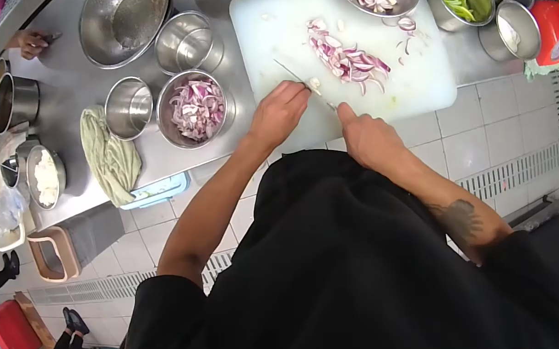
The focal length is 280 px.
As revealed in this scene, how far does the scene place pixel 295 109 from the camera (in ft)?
1.49

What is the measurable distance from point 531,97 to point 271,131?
1760 mm

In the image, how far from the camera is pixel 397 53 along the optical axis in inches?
18.74

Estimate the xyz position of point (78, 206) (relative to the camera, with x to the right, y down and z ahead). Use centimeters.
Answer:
(-51.6, 7.9, 58.4)

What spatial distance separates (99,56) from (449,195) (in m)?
0.69

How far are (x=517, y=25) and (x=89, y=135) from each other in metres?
1.04

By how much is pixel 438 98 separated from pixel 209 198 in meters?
0.46

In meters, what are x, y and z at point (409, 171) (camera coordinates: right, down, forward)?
(0.182, -0.004, 0.368)

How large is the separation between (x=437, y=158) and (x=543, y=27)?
3.225 ft

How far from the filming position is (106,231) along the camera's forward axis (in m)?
1.33

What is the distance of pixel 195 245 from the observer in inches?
15.09

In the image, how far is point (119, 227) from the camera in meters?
1.44

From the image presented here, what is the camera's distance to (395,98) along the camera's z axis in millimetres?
493

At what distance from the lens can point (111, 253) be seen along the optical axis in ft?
5.77

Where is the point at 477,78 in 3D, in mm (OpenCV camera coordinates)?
(441, -222, 499)

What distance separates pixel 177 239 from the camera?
376 mm

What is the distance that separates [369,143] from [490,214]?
8.24 inches

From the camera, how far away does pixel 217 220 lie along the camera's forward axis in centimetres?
42.1
